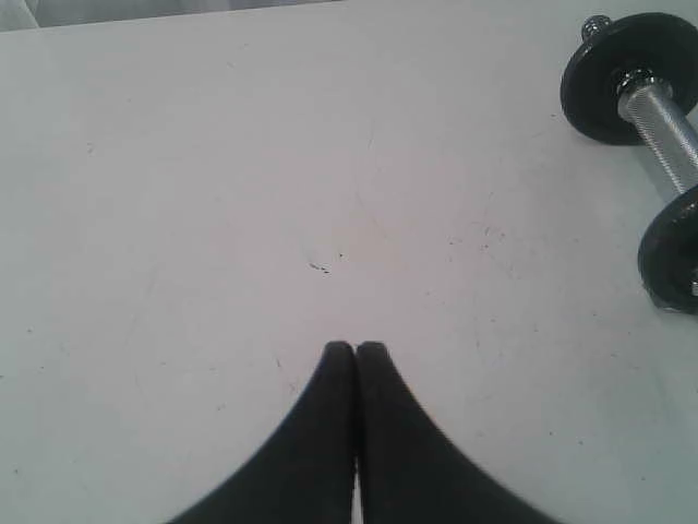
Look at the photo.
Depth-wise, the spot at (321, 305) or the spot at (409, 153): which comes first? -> spot at (321, 305)
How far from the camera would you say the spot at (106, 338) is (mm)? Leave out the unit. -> 291
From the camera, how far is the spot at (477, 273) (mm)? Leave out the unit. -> 306
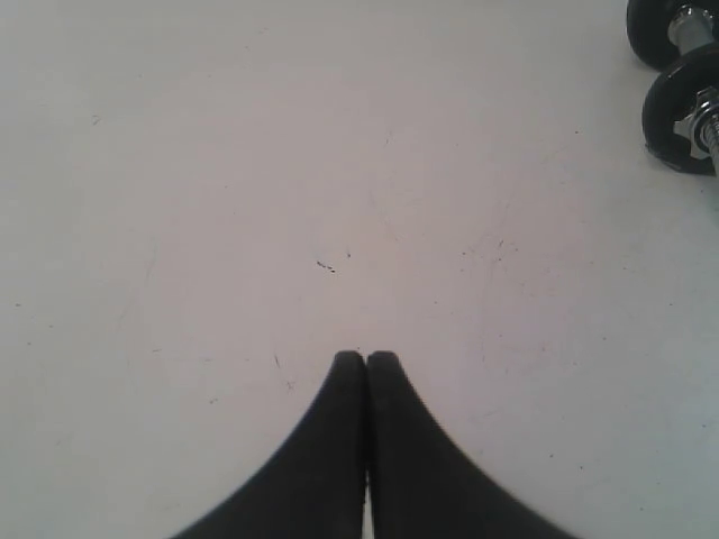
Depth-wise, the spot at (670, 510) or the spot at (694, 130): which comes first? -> spot at (670, 510)
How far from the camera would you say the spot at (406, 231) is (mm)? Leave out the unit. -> 341
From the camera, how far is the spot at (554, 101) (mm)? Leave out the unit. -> 469
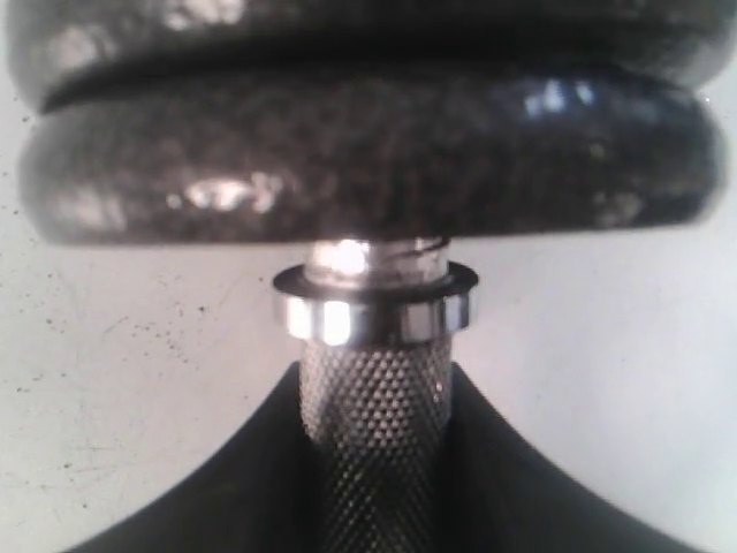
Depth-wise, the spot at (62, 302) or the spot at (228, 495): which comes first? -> spot at (228, 495)
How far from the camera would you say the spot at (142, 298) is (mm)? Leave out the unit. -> 114
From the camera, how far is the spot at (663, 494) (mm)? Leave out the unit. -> 197
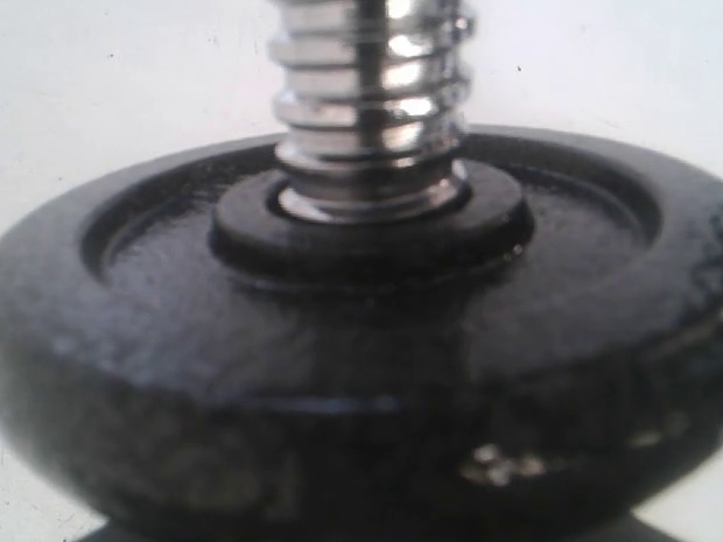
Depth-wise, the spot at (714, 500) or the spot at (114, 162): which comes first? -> spot at (114, 162)
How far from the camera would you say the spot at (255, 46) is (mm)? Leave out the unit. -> 197
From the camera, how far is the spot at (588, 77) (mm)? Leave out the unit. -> 234
